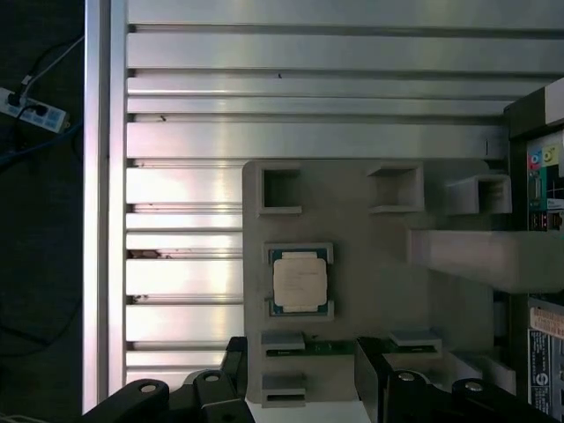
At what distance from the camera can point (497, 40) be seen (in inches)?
12.31

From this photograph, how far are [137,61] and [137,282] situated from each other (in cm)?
19.4

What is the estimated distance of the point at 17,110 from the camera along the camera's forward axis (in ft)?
3.575

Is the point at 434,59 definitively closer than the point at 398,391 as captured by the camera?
No

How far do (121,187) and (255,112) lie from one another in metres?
0.134

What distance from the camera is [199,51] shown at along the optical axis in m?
0.306

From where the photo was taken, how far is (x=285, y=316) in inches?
11.25

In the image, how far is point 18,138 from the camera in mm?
1098

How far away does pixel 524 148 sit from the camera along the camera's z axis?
0.959ft

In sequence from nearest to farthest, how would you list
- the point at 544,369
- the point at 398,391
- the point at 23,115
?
the point at 398,391 < the point at 544,369 < the point at 23,115

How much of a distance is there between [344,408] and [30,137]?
124.3cm

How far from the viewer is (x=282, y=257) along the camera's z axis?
0.286m

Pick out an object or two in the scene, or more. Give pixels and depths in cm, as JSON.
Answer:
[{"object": "green memory stick", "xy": [307, 349], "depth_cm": 28.3}, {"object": "cpu", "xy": [300, 279], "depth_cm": 28.3}]

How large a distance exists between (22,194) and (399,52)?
1213 mm

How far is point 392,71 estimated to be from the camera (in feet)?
1.018

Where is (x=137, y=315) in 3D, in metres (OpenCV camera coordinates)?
(-0.123, 0.086, 0.301)

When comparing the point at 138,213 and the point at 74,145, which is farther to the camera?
the point at 74,145

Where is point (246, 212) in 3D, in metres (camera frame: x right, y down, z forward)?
(-0.029, -0.003, 0.298)
